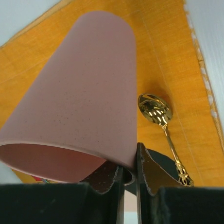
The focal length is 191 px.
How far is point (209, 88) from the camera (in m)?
0.238
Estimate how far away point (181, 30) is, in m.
0.214
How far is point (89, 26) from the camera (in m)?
0.152
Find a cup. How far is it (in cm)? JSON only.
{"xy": [78, 97], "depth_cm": 10.4}
